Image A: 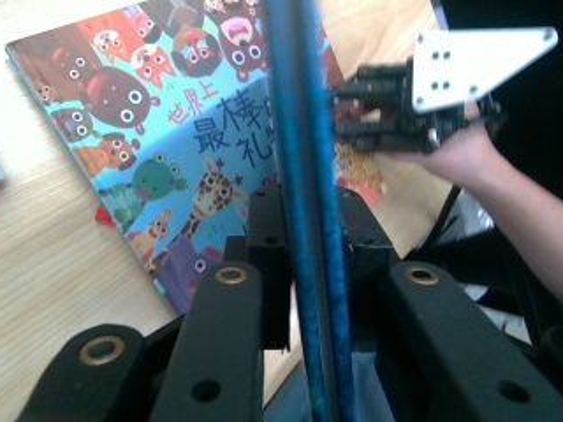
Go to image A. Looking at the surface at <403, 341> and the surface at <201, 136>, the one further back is the surface at <201, 136>.
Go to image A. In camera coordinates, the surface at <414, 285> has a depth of 0.07 m.
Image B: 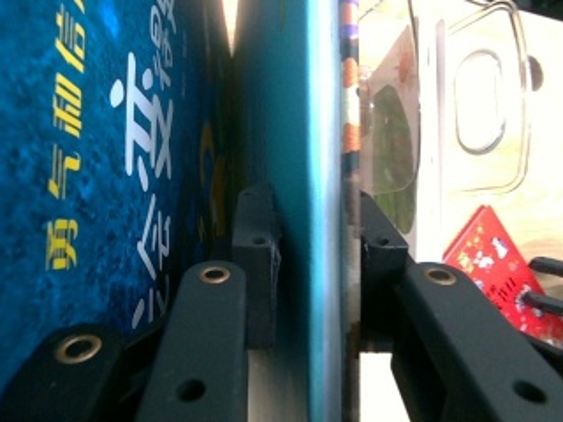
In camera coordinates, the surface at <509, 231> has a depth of 0.49 m.
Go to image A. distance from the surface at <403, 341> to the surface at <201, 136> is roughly 0.27 m
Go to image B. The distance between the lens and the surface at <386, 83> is 0.31 m.
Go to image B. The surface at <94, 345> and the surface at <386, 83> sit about 0.30 m from each other.
